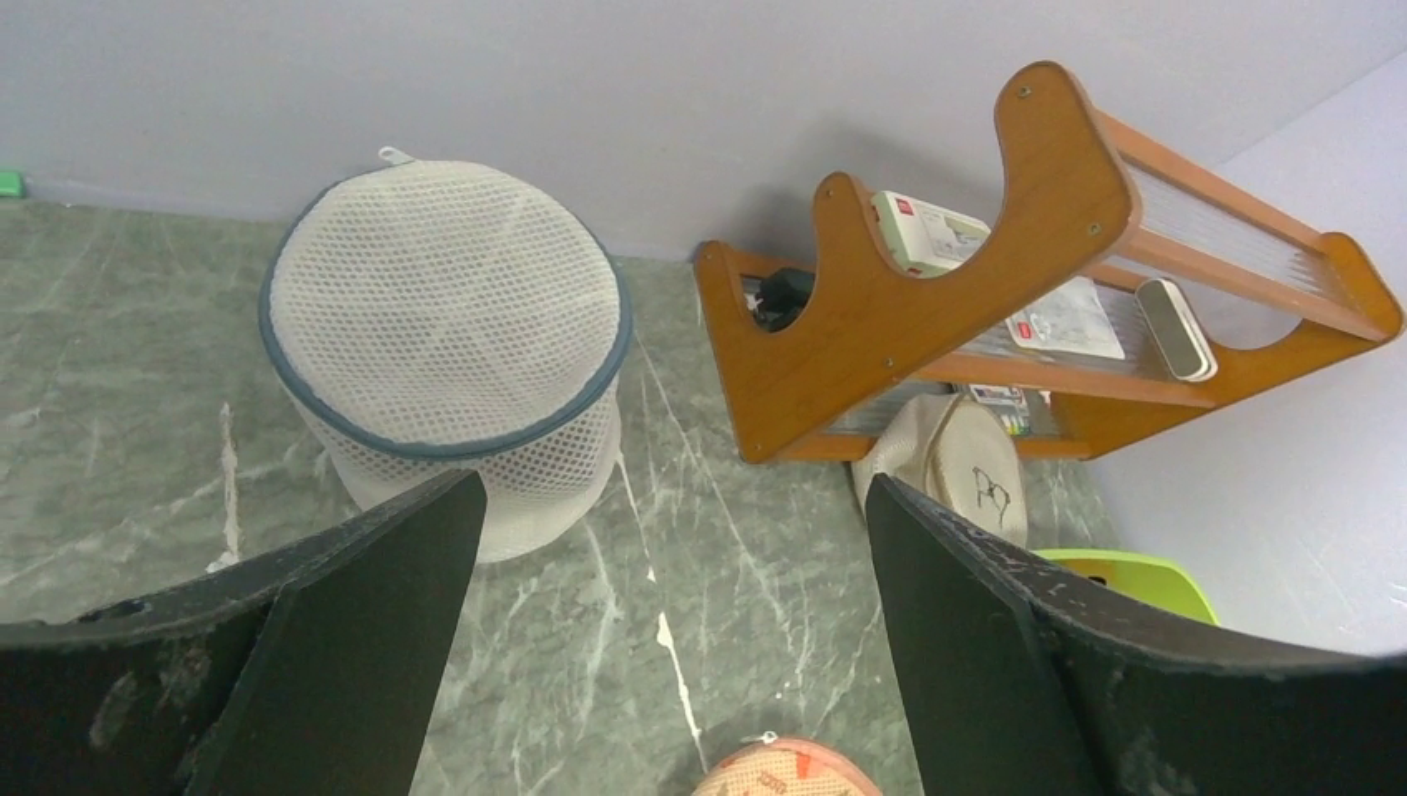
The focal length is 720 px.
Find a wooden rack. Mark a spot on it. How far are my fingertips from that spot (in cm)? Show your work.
Where the fingertips would meet: at (672, 487), depth ≈ 14.9 cm
Wooden rack: at (1120, 214), depth ≈ 31.8 cm
Forward = object depth − fingertip depth = 31.8 − 14.9 = 16.9 cm
Right of the fingertips ≈ 19.4 cm
Down from the fingertips ≈ -10.2 cm
Total distance = √(forward² + right² + down²) = √(16.9² + 19.4² + (-10.2)²) = 27.7 cm
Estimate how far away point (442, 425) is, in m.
0.29
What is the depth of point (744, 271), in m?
0.58
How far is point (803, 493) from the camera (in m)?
0.56
